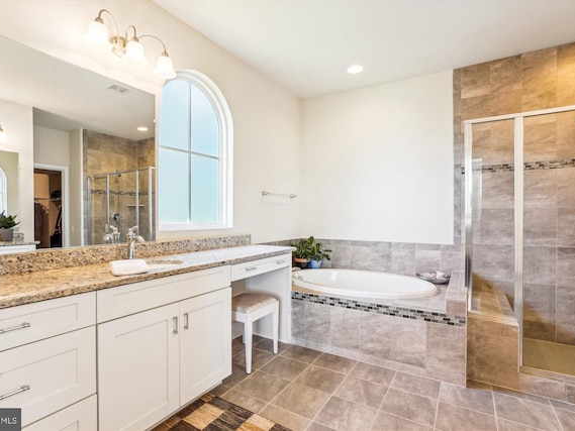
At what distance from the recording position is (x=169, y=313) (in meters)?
1.59

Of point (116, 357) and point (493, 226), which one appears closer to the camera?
point (116, 357)

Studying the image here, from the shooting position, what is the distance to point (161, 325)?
60.9 inches

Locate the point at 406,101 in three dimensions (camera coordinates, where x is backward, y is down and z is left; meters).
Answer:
(-3.34, -1.24, -1.29)

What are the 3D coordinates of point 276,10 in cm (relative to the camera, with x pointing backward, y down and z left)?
(-215, -146, 8)

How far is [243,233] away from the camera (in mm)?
2941

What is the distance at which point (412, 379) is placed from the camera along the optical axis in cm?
221

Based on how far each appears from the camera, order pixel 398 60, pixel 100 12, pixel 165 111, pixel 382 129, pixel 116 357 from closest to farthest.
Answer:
pixel 116 357
pixel 100 12
pixel 165 111
pixel 398 60
pixel 382 129

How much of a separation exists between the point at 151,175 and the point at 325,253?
7.62 ft

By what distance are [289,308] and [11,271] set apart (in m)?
1.98

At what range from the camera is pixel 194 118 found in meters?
2.63

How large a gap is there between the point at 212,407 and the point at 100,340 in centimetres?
90

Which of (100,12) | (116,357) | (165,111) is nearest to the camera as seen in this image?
(116,357)

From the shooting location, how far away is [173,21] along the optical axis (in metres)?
2.19

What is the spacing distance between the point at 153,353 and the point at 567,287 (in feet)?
11.4

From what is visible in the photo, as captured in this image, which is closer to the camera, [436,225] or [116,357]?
[116,357]

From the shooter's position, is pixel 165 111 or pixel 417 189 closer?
pixel 165 111

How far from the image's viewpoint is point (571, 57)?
8.89 ft

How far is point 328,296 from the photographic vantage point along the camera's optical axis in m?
2.62

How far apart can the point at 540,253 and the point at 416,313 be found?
1581 millimetres

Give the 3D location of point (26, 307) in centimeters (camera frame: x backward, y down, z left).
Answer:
(-106, 34, 95)

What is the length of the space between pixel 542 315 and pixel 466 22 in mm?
2646

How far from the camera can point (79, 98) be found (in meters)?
1.70
